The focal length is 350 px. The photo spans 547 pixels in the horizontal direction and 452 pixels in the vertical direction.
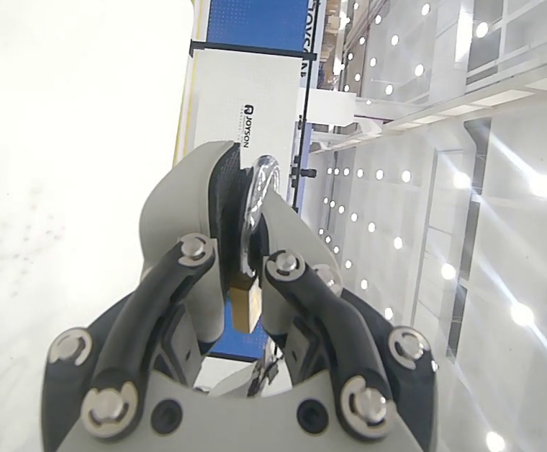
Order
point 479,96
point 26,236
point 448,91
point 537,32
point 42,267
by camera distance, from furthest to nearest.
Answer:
1. point 448,91
2. point 479,96
3. point 537,32
4. point 42,267
5. point 26,236

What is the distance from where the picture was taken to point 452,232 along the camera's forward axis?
625.2 centimetres

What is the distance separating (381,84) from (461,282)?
4121 millimetres

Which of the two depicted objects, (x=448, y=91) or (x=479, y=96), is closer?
(x=479, y=96)

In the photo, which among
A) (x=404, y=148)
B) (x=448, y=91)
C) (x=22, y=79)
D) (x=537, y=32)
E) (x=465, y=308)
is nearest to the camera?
(x=22, y=79)

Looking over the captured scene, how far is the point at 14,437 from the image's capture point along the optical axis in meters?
0.333

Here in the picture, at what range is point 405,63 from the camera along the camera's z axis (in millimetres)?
6316

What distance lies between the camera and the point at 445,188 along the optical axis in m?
6.308

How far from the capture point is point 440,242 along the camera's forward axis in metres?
6.529

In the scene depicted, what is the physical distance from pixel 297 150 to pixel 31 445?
365.1 centimetres

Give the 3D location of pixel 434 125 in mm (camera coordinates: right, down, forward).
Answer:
(3025, -1872, 6419)

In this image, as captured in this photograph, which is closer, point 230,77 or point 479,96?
point 230,77

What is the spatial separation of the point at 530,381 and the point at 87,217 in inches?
252.10

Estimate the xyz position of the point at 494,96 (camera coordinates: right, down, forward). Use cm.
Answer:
(320.5, -186.3, 488.8)

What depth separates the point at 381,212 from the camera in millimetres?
7861

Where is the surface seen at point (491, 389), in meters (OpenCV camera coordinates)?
(3.371, 2.526, 5.721)

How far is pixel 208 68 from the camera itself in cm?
351.4

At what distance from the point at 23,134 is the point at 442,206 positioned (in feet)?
22.876

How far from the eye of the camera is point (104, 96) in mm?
361

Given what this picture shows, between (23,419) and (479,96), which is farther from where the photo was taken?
(479,96)

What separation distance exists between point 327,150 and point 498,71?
3.984 metres

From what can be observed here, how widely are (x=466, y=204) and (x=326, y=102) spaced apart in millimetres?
3088

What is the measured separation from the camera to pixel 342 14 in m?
6.967
